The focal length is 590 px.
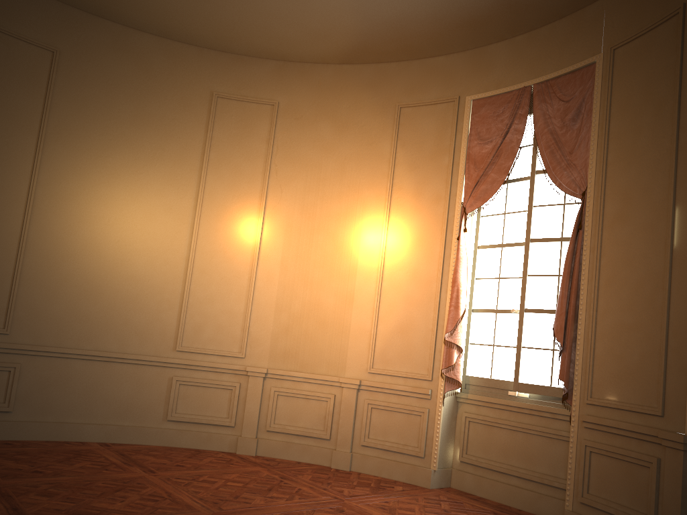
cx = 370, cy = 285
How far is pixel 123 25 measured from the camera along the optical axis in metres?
6.21

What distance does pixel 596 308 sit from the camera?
4465mm

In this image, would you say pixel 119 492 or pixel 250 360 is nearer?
pixel 119 492

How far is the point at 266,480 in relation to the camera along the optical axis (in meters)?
5.04

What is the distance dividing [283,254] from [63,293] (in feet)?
7.15

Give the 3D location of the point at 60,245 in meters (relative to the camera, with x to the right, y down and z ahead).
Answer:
(-3.04, -0.38, 5.83)

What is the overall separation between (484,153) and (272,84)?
256 cm

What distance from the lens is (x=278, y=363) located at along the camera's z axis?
6.20 metres

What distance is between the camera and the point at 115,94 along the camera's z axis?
20.1 feet

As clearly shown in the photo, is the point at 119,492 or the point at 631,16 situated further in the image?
the point at 631,16

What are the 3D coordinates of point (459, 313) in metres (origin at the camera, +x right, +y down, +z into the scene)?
(0.80, 0.26, 5.40)

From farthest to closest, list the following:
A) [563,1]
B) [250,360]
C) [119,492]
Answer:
[250,360] → [563,1] → [119,492]

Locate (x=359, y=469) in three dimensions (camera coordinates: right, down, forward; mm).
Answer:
(-114, 1802, 5799)

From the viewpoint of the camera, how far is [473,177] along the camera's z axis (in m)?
5.66

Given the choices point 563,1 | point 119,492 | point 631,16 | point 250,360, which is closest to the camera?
point 119,492

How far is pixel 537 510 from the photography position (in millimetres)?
4876

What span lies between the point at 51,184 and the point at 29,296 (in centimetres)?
111

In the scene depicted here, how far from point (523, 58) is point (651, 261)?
8.08ft

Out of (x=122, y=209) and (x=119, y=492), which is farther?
(x=122, y=209)

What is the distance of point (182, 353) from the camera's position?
6180mm

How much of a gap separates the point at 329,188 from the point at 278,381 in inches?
82.8

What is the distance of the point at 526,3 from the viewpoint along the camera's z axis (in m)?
5.09

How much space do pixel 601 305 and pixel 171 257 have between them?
424 centimetres
